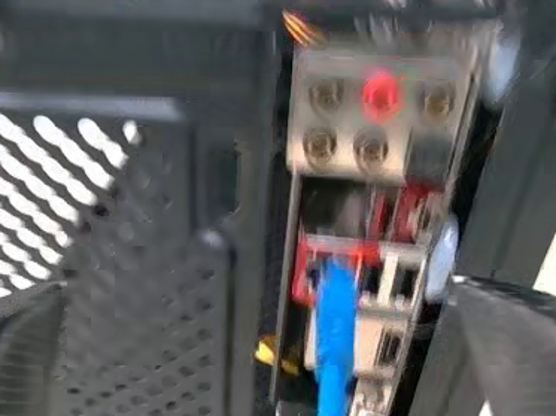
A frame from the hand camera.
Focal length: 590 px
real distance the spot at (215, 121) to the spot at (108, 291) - 0.060 meters.
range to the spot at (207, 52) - 0.128 meters.
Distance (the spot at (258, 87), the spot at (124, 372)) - 0.100 meters.
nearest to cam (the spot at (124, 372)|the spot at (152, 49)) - The spot at (152, 49).
